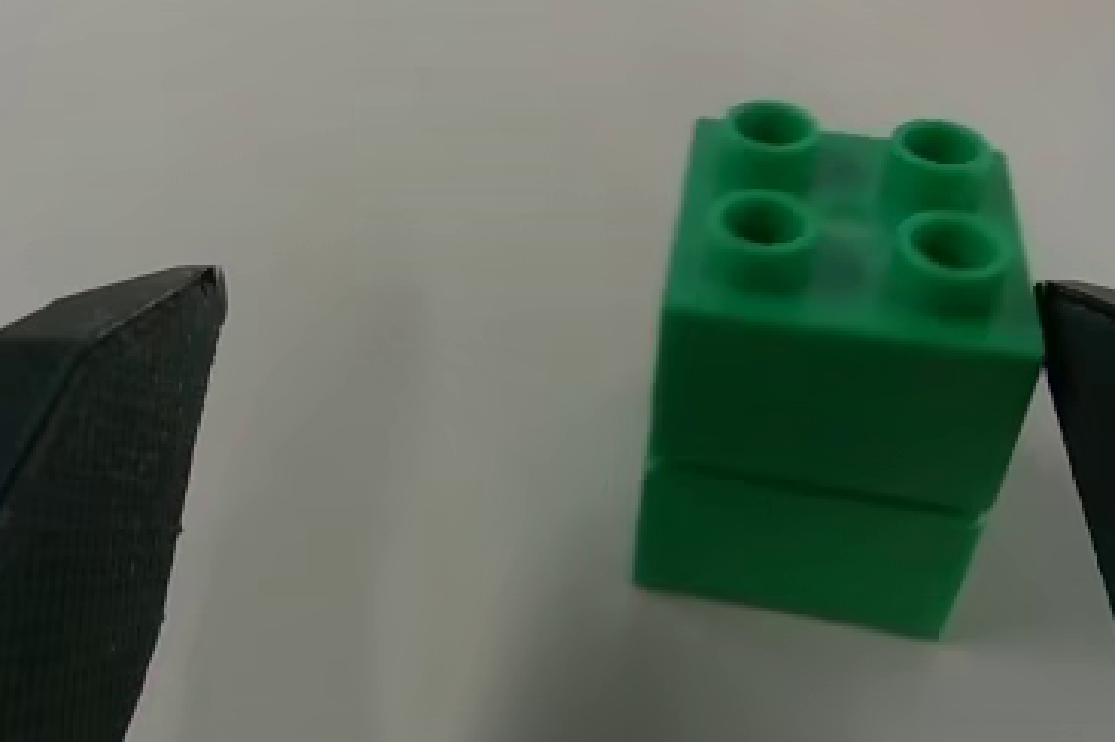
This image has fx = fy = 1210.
[INFO] green cube visible: yes
